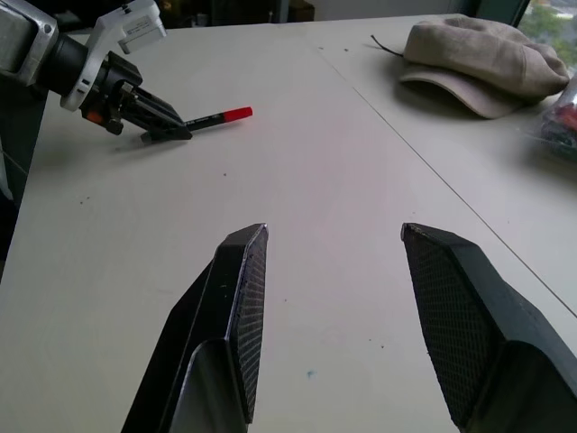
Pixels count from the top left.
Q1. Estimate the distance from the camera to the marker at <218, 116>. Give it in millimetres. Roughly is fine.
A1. 384mm

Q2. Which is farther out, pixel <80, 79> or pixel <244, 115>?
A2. pixel <244, 115>

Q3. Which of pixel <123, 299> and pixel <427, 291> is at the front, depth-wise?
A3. pixel <427, 291>

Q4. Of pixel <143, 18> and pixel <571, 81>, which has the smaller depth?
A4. pixel <143, 18>

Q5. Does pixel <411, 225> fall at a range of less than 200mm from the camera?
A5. yes

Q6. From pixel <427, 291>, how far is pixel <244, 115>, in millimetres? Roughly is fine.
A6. 347mm

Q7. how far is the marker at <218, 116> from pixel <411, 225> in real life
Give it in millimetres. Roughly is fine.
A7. 326mm

